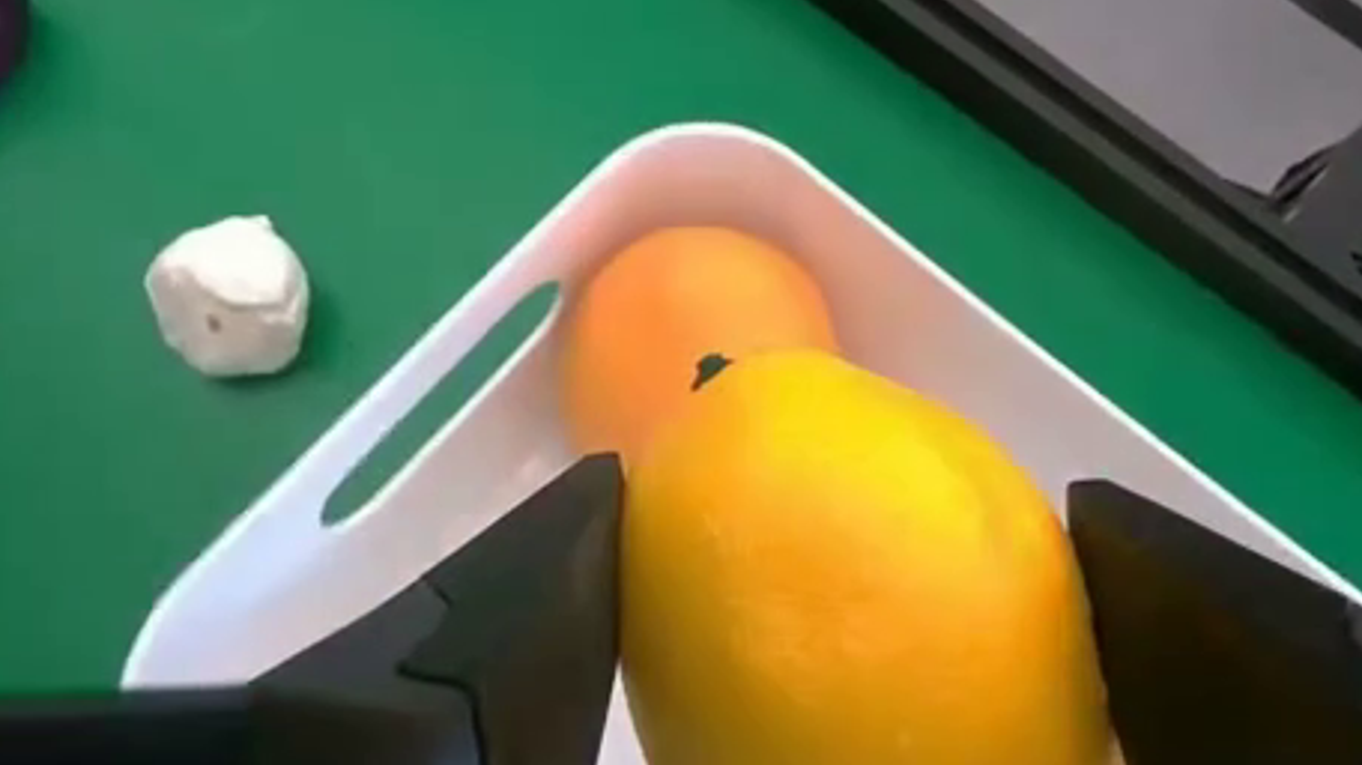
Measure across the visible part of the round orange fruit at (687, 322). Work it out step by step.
Real size ≈ 4.8 cm
Edges: (563, 392), (795, 262)
Apparent size = sqrt((795 - 563)^2 + (392 - 262)^2) = 266 px
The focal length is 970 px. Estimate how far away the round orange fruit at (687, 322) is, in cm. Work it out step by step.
Depth = focal length * real size / apparent size = 970 * 4.8 / 266 = 17.5 cm
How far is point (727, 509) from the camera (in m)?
0.088
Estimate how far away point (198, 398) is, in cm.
22.0
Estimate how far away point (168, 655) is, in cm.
12.8
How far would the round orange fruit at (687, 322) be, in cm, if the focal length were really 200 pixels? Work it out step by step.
Depth = focal length * real size / apparent size = 200 * 4.8 / 266 = 3.6 cm
